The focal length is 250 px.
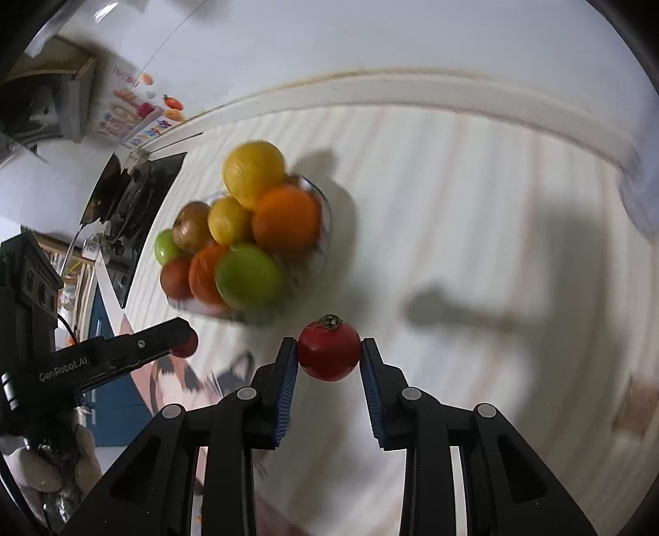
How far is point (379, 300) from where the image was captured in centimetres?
20.3

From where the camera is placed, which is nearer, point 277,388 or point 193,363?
point 277,388

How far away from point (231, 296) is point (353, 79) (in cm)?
27.4

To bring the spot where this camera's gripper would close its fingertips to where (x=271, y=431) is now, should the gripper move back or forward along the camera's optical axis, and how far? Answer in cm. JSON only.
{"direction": "back", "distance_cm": 6.6}

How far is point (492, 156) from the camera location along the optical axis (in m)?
0.181

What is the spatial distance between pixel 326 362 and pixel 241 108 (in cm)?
44.4

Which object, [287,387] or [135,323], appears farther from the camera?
[135,323]

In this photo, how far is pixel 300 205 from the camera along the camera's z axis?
201 millimetres

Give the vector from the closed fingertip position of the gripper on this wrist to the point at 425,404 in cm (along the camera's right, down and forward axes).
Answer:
(3.0, 0.3, -5.9)

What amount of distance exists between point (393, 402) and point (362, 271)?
0.149 m

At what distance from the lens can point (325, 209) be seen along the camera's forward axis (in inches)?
8.40

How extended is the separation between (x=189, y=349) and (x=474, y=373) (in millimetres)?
210

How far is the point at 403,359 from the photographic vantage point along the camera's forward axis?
0.182 metres

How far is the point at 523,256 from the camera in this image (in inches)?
6.11

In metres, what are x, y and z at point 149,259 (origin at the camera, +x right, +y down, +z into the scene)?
(-0.367, -0.044, 0.430)

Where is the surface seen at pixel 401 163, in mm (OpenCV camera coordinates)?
(72, -114, 223)

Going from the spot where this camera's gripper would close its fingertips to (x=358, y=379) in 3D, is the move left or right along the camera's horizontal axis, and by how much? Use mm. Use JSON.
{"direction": "right", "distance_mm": 24}

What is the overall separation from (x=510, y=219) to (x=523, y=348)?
10.3cm

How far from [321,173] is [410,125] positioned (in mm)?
114

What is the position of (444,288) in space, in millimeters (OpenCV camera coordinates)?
(89, 6, 181)

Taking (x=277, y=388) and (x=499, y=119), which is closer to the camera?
(x=277, y=388)

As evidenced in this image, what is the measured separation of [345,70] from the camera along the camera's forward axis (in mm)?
228

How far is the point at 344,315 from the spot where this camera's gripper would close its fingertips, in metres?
0.086

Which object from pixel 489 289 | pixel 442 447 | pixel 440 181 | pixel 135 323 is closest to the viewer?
pixel 442 447

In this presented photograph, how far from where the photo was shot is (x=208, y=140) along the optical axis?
0.441m

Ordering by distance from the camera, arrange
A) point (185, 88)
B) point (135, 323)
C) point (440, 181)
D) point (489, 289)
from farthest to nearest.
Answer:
point (135, 323)
point (185, 88)
point (440, 181)
point (489, 289)

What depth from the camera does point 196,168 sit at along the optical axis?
0.427 m
